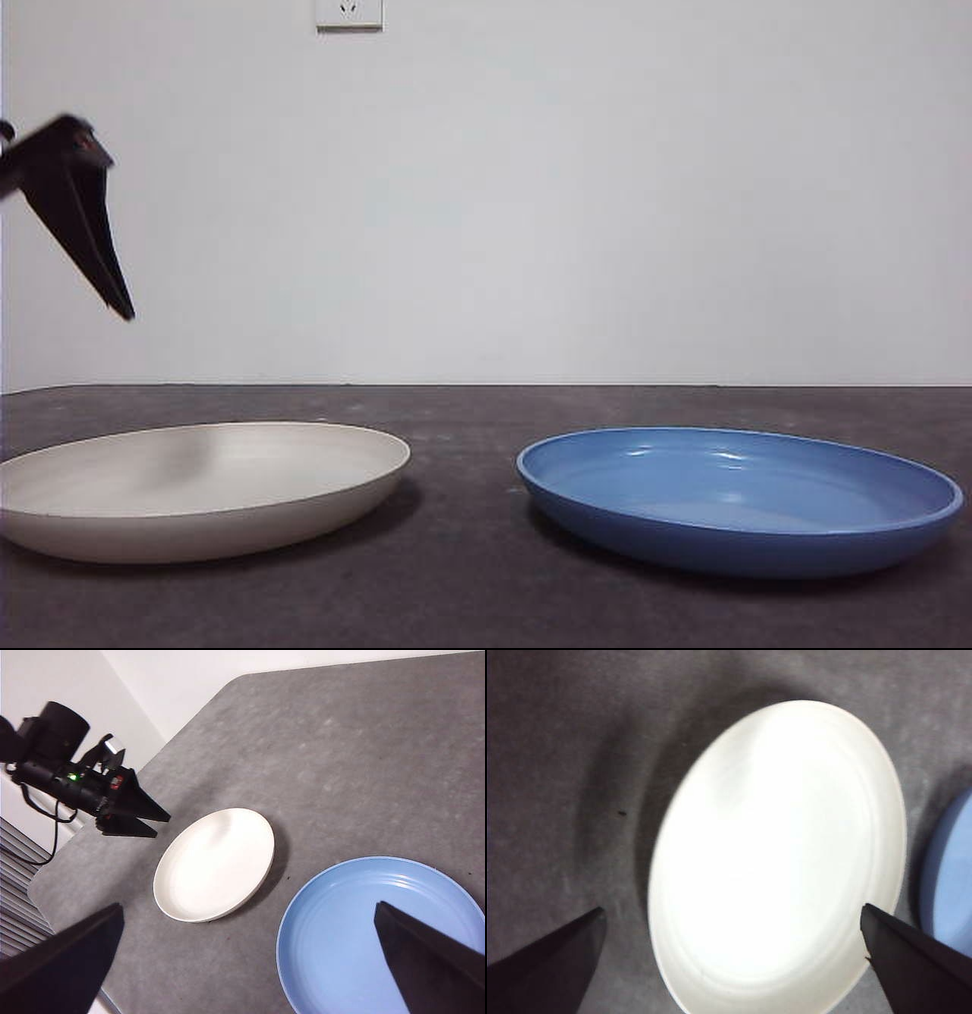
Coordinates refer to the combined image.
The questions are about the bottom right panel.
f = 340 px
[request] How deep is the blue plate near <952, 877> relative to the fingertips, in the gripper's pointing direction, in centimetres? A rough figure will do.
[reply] 21
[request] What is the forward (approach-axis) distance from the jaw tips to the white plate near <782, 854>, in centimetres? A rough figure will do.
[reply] 10
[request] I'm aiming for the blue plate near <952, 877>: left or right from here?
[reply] right
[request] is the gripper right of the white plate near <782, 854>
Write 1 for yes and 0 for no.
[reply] 0
